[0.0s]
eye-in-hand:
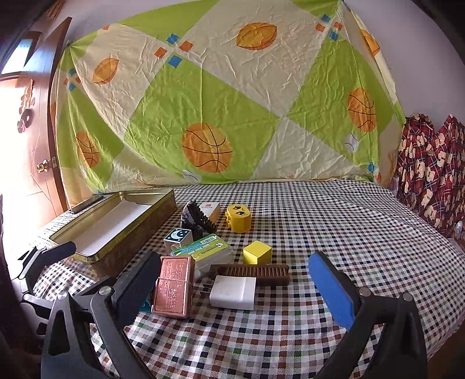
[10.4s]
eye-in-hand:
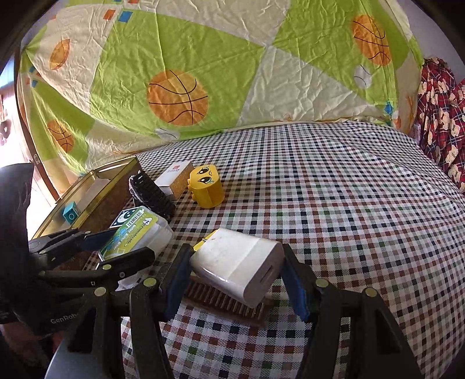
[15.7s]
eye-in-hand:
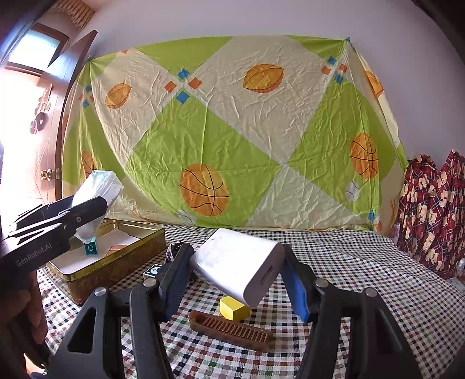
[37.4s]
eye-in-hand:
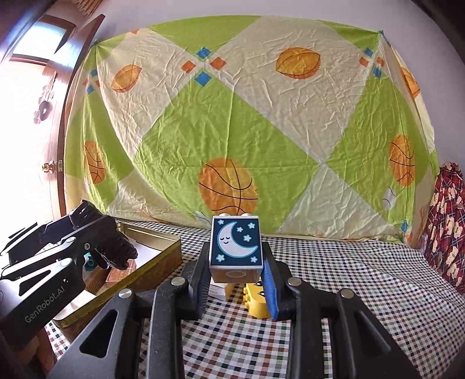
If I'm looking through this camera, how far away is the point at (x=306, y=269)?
32.1 cm.
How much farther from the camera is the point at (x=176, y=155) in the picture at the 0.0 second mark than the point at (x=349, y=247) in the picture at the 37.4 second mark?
14.4 cm.
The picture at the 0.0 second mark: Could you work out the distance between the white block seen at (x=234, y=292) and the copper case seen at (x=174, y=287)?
6.4 cm.
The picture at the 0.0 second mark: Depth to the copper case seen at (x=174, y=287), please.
16.8 cm.
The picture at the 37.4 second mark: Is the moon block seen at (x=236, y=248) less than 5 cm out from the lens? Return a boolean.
False
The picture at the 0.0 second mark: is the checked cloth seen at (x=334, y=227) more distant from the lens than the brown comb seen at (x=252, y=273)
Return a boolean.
True
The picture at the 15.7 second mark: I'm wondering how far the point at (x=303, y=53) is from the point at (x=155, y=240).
76.1 cm.
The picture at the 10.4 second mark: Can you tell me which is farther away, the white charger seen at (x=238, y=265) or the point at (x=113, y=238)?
The point at (x=113, y=238).
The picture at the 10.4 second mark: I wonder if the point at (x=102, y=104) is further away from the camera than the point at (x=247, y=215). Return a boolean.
True
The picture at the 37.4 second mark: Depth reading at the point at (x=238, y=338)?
16.4 cm.
